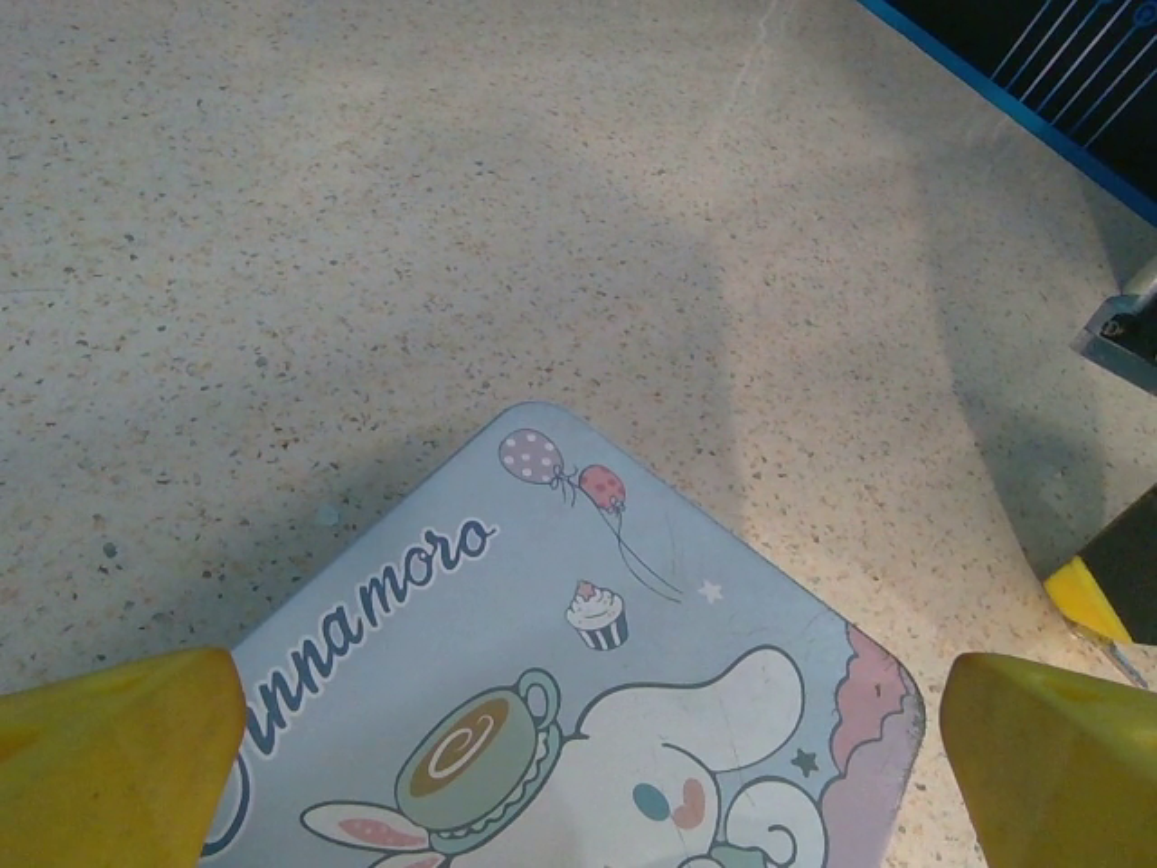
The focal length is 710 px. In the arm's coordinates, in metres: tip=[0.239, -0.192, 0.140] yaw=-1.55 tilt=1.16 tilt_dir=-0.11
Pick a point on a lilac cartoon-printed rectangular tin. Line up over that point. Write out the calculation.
Lilac cartoon-printed rectangular tin: pixel (597, 726)
Where the gripper would land: (512, 781)
Gap right in the picture ≈ 0.017 m
Gap up in the picture ≈ 0.012 m
Picture right, in the arm's axes = (cos(yaw), sin(yaw)) = (cos(-1.55), sin(-1.55)) = (0.021, -1.000)
Picture up, in the arm's axes = (-sin(yaw), cos(yaw)) = (1.000, 0.021)
Move = gap right × picture right + gap up × picture up = 0.017 × (0.021, -1.000) + 0.012 × (1.000, 0.021) = (0.012, -0.017) m
New position = tip + move = (0.239, -0.192) + (0.012, -0.017) = (0.251, -0.209) m
Length of the move = √(0.012² + (-0.017)²) = 0.021 m
Lined up before moving (within 0.02 m)? 0.021 ≥ 0.02, so no
